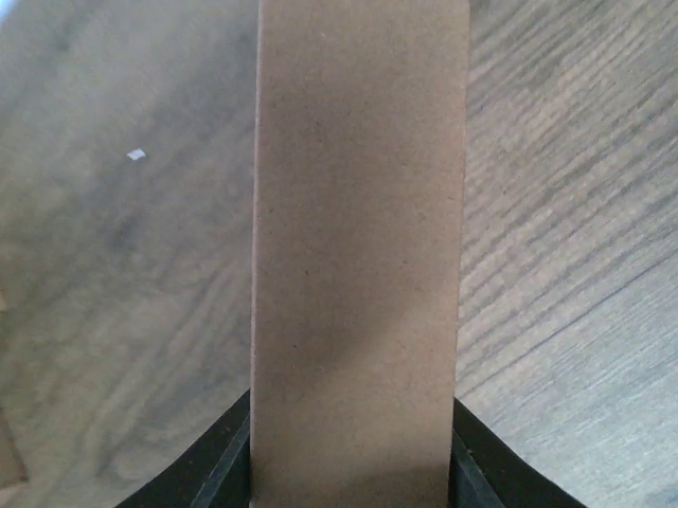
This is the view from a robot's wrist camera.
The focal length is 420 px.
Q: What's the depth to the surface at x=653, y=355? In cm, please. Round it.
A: Approx. 20 centimeters.
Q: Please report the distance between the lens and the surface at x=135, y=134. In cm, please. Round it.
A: Approx. 33 centimeters.
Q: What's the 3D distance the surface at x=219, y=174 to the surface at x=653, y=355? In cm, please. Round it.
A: Approx. 28 centimeters.
